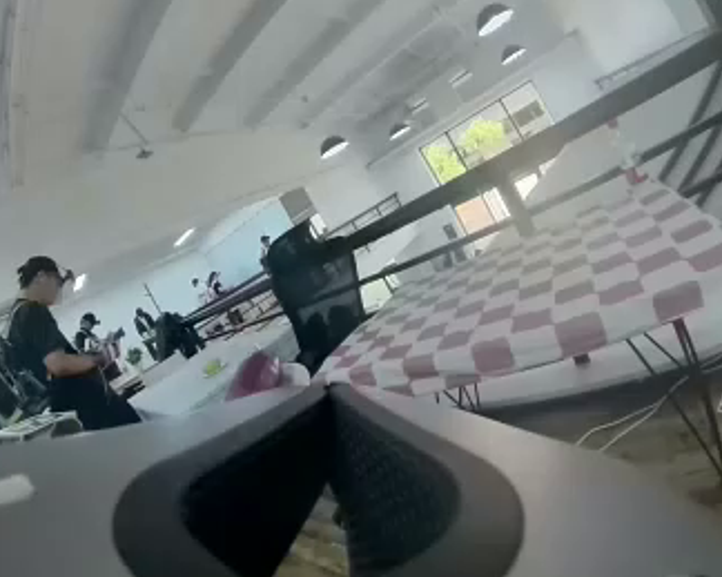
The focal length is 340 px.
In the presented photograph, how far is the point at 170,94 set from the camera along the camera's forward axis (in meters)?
3.848

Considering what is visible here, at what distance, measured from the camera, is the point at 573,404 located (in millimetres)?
1370

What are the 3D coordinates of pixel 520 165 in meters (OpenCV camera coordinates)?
(0.611, -0.444, 1.164)

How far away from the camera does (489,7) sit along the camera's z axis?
3405 mm

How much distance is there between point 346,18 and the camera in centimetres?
423.3

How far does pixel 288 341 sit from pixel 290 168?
5.102m

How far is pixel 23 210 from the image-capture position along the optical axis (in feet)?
10.429

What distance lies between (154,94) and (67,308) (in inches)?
143.50

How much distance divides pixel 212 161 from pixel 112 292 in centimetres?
280.3

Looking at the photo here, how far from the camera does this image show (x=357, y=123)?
711.8cm

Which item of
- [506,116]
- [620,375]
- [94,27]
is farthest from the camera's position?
[506,116]

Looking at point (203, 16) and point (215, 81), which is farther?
point (215, 81)

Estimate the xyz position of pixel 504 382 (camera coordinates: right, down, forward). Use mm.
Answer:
(713, 477, 1642)

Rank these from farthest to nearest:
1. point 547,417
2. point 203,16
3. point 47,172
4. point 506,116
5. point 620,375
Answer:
point 506,116
point 47,172
point 203,16
point 547,417
point 620,375

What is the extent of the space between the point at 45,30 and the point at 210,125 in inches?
132.80

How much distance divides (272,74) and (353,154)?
108.24 inches

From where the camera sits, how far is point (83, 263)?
12.266 ft

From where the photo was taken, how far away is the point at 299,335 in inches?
70.44

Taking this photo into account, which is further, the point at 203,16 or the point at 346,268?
the point at 203,16

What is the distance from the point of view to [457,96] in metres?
6.313

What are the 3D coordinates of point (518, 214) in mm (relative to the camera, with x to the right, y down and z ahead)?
(627, -276, 1261)

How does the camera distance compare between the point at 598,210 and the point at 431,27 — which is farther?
the point at 431,27

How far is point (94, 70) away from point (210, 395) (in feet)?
12.712
